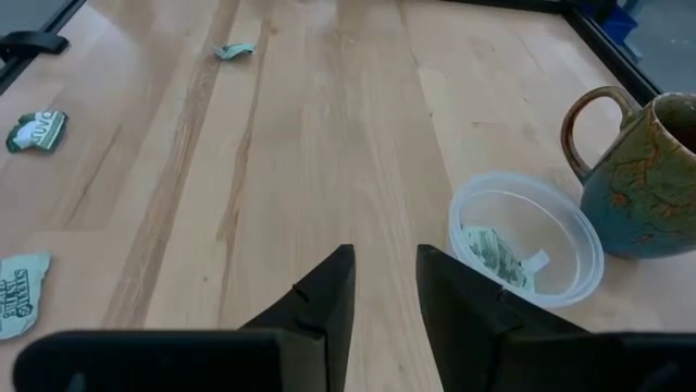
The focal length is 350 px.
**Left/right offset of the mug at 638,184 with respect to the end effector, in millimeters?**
right 188mm

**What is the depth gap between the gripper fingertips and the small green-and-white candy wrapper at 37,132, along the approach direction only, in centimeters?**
20cm

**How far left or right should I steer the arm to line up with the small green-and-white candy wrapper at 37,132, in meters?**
left 0.28m

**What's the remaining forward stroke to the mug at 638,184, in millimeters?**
133mm

